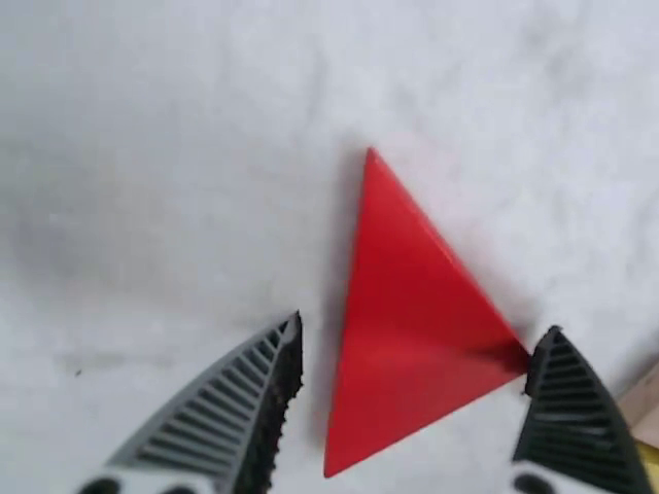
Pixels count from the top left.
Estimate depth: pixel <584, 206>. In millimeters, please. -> 108 mm
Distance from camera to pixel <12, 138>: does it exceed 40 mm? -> yes
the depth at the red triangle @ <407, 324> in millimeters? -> 116 mm
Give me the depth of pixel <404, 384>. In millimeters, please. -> 125 mm
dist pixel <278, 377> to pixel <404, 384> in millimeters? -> 39 mm
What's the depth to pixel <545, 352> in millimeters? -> 105 mm
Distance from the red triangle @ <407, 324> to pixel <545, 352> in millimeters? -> 31 mm
